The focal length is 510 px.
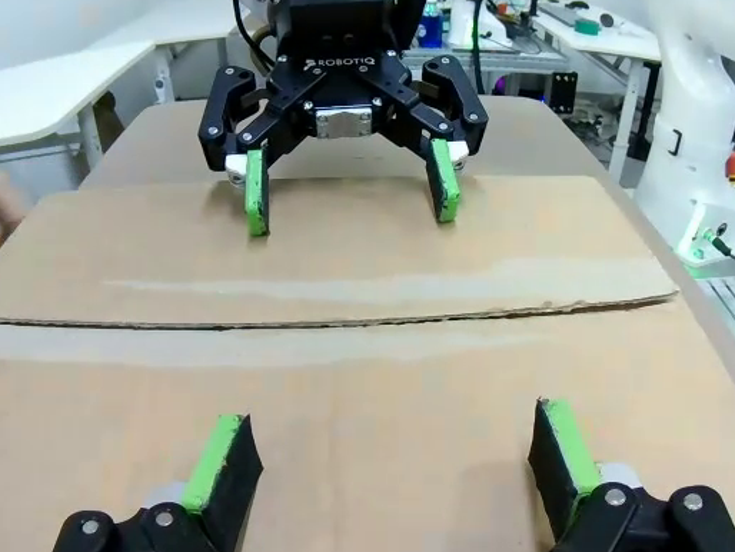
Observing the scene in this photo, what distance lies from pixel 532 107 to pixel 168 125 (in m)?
0.510

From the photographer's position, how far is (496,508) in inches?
5.66

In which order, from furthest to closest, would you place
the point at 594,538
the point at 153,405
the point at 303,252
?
the point at 303,252 > the point at 153,405 > the point at 594,538

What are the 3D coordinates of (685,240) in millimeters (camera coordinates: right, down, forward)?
(422, -47, 597)

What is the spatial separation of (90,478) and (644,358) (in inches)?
8.41

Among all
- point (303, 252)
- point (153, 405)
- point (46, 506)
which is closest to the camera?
point (46, 506)

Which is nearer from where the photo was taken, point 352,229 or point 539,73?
point 352,229

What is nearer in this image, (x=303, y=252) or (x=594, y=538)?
(x=594, y=538)

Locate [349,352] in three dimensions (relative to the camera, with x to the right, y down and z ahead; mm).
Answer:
(-7, 30, 198)

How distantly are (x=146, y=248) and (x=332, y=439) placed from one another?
147mm

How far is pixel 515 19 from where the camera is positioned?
174.0 centimetres

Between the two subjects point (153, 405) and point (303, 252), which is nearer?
point (153, 405)

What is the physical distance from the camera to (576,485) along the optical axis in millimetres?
107

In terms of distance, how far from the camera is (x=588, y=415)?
0.166 meters

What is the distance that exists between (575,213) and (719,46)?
419 millimetres

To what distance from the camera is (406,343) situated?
200 mm

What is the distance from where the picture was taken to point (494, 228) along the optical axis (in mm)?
255

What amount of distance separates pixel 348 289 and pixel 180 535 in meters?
0.144

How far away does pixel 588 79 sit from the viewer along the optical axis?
2.848 metres

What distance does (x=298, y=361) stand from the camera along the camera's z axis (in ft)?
0.642

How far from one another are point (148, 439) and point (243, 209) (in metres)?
0.136

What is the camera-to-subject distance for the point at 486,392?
0.179 metres

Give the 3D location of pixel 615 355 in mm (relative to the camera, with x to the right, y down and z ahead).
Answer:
(98, 31, 187)
